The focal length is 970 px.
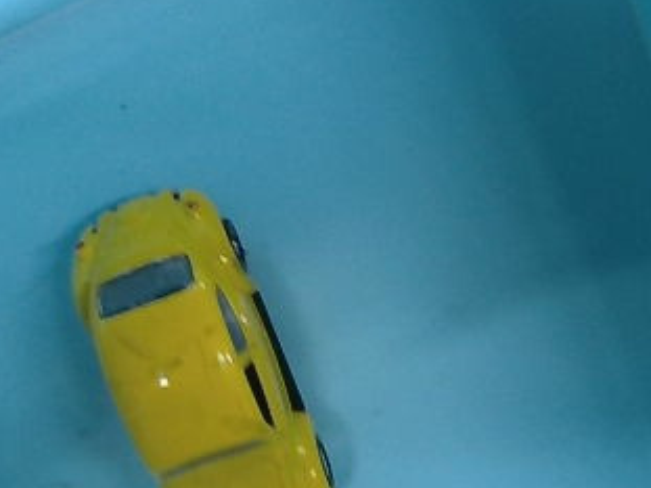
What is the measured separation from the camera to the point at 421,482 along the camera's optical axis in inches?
11.35

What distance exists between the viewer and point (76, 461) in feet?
0.95

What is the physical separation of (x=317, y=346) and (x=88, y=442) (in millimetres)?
74

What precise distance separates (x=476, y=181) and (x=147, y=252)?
94mm

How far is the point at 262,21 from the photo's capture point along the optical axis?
0.875ft

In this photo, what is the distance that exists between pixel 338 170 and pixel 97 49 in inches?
2.95

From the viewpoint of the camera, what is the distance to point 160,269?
250 mm

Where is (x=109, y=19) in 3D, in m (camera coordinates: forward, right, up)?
(0.267, -0.060, 0.062)

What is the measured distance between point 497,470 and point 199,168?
0.407ft

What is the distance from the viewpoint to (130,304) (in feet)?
0.82

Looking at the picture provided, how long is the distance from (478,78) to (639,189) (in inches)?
2.18

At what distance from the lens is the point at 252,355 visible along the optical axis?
258 mm

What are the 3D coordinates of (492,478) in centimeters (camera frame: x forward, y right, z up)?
(28.7, 5.0, -6.9)

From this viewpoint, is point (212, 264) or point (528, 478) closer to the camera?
point (212, 264)

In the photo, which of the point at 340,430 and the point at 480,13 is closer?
the point at 480,13

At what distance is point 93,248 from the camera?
26.4 cm

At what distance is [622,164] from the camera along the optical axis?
272 mm

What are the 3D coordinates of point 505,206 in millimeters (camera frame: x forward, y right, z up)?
(275, 51, 11)

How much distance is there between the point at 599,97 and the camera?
0.882ft

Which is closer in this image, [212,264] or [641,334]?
[212,264]
